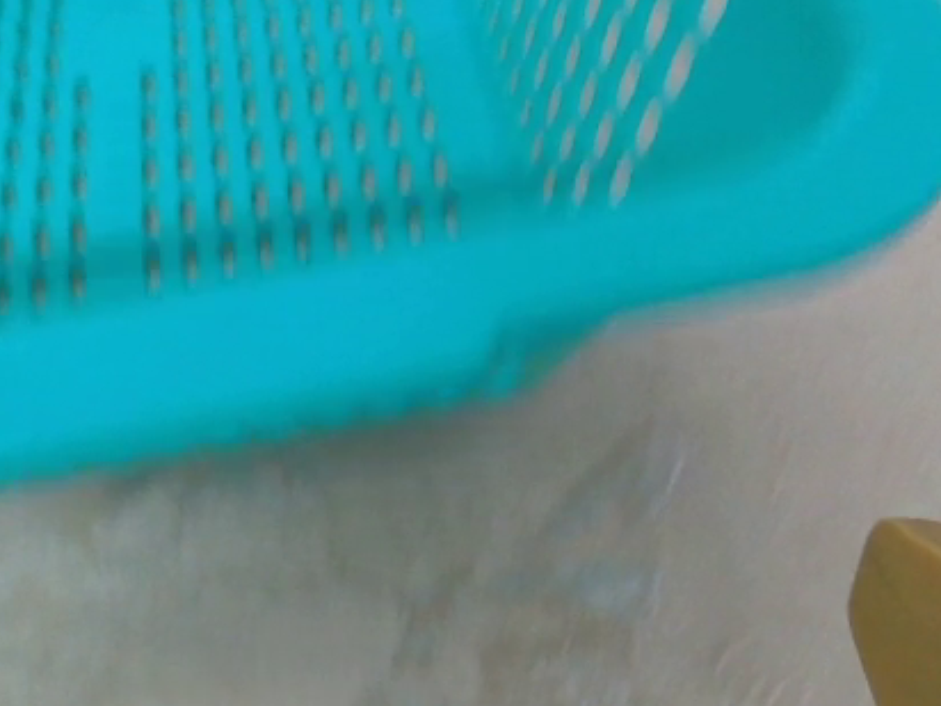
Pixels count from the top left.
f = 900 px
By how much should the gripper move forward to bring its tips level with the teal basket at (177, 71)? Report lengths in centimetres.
17.5 centimetres
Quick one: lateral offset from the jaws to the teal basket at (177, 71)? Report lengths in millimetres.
Left 63 millimetres
